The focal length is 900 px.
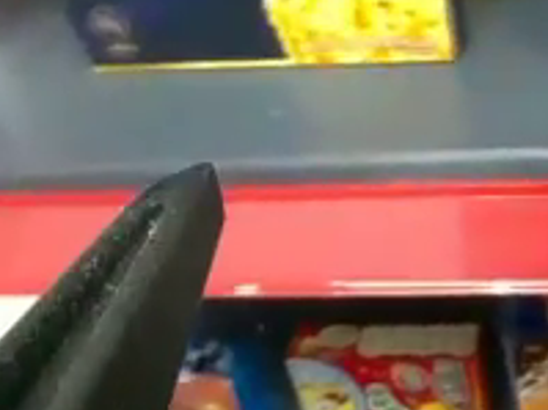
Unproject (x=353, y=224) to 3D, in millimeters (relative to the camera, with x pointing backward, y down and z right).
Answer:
(-320, 7, 28)

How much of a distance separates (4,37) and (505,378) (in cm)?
41.4

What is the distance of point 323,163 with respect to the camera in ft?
1.067

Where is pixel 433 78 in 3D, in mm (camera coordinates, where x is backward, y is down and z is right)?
(-353, -50, 62)

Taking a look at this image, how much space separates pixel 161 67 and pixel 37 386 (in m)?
0.317

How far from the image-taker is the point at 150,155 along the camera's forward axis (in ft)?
1.160

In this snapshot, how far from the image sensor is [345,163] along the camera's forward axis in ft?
1.058

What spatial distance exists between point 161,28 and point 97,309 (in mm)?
295

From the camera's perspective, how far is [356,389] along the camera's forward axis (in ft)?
2.220

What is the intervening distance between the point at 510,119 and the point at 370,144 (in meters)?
0.051

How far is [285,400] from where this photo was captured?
0.726 metres

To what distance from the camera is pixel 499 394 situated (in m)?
0.673

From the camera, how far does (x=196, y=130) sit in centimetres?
36.0

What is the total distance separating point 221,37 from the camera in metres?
0.381

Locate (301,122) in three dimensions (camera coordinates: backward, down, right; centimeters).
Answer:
(-34.8, -3.1, 1.2)

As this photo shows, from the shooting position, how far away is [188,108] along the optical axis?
0.373 m

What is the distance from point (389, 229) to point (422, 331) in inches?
13.44
